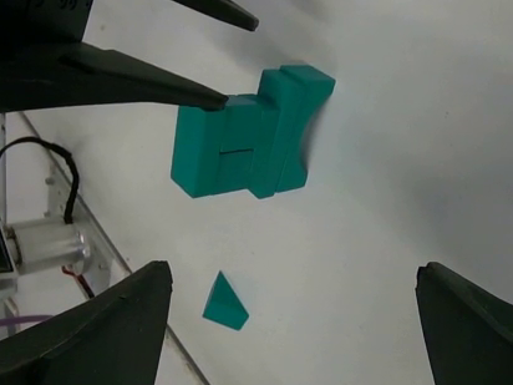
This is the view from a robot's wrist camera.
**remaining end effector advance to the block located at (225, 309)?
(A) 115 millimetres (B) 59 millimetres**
(A)

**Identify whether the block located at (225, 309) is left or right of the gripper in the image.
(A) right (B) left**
(B)

